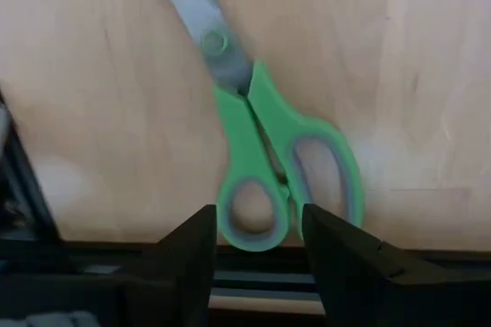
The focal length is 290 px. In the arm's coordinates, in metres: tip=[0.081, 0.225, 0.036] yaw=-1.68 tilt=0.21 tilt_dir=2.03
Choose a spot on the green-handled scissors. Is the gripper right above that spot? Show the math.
Green-handled scissors: pixel (243, 150)
Where the gripper would land: (265, 168)
Gap right in the picture ≈ -0.011 m
Gap up in the picture ≈ 0.009 m
Picture right, in the arm's axes = (cos(yaw), sin(yaw)) = (cos(-1.68), sin(-1.68)) = (-0.109, -0.994)
Picture up, in the arm's axes = (-sin(yaw), cos(yaw)) = (0.994, -0.109)
Move = gap right × picture right + gap up × picture up = -0.011 × (-0.109, -0.994) + 0.009 × (0.994, -0.109) = (0.010, 0.010) m
New position = tip + move = (0.081, 0.225) + (0.010, 0.010) = (0.091, 0.235) m
Distance to move = √(0.010² + 0.010²) = 0.014 m
Lined up (within 0.02 m)? 0.014 < 0.02, so yes
